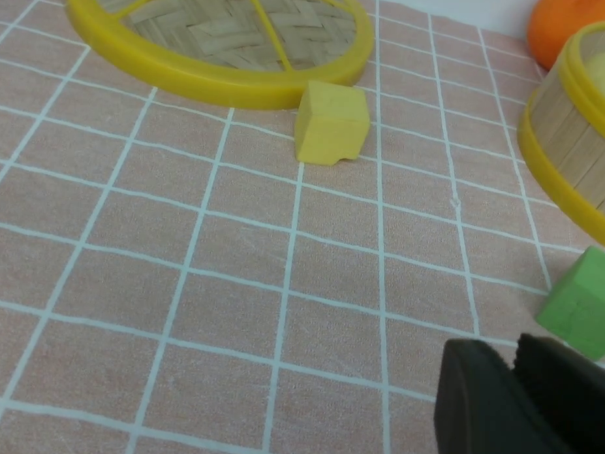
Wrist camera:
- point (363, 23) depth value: 444 mm
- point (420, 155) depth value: 383 mm
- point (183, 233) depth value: 282 mm
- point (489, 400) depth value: 95 mm
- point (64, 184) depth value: 282 mm
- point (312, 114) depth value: 325 mm
